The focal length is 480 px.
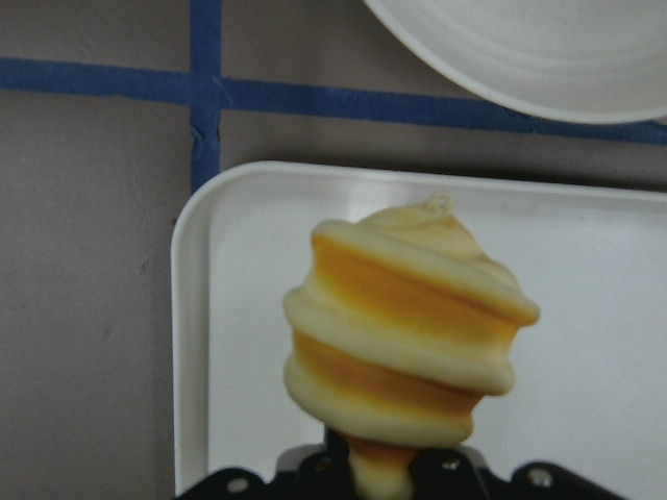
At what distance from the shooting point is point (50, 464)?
205 mm

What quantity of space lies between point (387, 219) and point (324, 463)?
0.192 ft

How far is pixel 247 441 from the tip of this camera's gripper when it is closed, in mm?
70

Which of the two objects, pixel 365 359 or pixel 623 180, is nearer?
pixel 365 359

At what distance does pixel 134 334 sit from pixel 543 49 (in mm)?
179

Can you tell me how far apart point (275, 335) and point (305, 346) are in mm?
85

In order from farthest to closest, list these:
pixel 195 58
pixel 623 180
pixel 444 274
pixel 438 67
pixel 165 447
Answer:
pixel 165 447 > pixel 623 180 > pixel 195 58 > pixel 438 67 > pixel 444 274

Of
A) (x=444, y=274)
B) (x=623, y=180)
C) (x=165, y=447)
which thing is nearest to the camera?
(x=444, y=274)

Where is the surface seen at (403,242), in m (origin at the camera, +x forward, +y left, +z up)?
(0.104, -0.015, 0.002)

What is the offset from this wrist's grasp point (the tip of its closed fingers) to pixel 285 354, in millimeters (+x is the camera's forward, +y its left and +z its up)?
(33, 32, 16)

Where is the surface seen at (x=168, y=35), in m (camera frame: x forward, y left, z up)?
(0.156, 0.054, 0.069)

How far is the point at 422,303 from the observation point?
0.100 metres

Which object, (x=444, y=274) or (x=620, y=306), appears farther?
(x=620, y=306)

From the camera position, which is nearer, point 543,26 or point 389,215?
point 389,215

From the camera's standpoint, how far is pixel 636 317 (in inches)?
7.82

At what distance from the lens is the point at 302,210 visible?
0.574 ft

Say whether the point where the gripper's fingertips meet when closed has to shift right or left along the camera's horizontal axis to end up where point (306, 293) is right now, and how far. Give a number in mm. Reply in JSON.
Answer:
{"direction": "left", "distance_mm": 18}

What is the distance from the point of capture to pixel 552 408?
21.0 cm

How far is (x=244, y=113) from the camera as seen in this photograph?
0.166 m

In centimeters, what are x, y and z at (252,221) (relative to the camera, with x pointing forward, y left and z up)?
(17.5, 3.0, 1.0)

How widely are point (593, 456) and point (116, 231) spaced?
0.741ft

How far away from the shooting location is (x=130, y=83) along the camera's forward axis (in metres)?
0.160

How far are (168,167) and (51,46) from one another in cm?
5.1

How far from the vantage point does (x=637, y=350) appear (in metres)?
0.204

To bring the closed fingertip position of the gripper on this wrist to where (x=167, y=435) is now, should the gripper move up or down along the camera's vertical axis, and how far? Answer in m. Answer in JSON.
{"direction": "down", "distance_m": 0.021}

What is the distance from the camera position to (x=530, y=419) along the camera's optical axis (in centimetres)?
21.1

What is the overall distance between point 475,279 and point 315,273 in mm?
35
